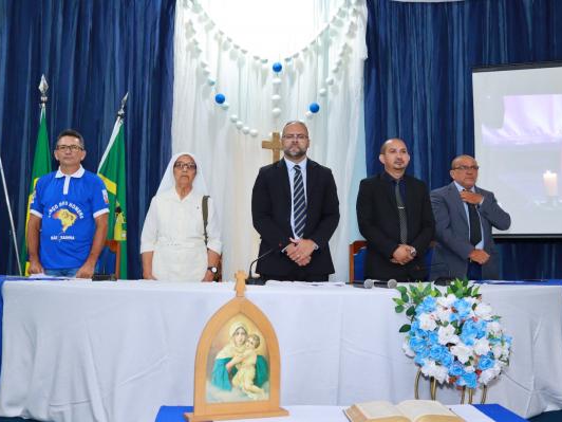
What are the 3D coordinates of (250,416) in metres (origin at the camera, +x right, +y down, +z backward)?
(-0.06, 0.42, -1.23)

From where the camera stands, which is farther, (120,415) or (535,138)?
(535,138)

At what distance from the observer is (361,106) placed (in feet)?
15.8

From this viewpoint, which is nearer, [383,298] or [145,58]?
[383,298]

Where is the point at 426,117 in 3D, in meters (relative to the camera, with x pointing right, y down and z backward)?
(1.20, -0.77, -4.90)

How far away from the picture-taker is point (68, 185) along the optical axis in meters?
3.31

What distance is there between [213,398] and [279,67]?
3.69 meters

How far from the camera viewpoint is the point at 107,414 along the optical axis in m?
2.22

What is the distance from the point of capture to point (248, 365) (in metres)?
1.27

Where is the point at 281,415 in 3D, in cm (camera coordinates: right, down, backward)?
(0, 42, -124)

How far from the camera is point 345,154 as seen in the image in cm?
477

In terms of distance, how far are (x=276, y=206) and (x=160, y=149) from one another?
5.66ft

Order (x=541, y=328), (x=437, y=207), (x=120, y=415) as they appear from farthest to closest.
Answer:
1. (x=437, y=207)
2. (x=541, y=328)
3. (x=120, y=415)

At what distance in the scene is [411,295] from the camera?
6.23ft

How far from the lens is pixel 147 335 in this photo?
7.24 feet

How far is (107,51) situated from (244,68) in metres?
1.05

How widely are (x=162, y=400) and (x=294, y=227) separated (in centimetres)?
123

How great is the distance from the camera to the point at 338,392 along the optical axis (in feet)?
7.29

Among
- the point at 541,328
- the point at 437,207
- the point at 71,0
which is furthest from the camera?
the point at 71,0

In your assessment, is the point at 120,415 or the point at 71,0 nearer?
the point at 120,415

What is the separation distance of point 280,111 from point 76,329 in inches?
110

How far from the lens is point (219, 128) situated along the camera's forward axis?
466 centimetres

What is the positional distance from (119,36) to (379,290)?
3227 millimetres
